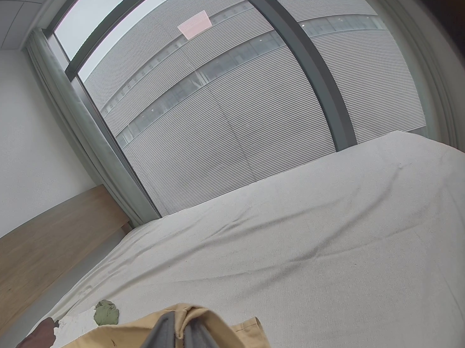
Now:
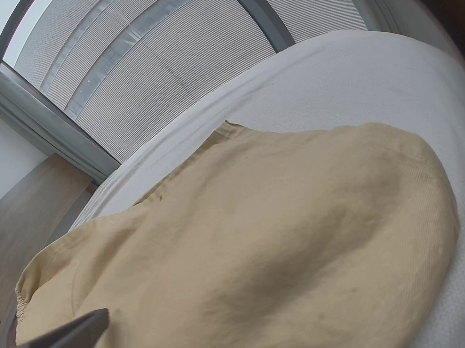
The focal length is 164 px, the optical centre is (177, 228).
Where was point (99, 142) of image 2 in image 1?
[146, 189]
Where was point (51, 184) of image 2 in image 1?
[90, 215]
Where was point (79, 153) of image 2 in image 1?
[124, 194]
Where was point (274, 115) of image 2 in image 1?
[301, 341]
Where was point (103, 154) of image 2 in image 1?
[144, 200]
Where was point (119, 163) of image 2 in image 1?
[158, 213]
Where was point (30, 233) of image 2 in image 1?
[57, 257]
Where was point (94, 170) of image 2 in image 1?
[133, 212]
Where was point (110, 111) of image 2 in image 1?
[163, 165]
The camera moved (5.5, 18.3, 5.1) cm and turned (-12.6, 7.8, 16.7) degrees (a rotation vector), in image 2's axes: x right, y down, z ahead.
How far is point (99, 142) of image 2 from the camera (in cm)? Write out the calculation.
Match in image 1: (146, 189)
Lens distortion: too large to triangulate
Depth ≈ 107.1 cm
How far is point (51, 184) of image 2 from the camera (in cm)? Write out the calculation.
Match in image 1: (90, 215)
Lens distortion: too large to triangulate
Depth ≈ 93.1 cm
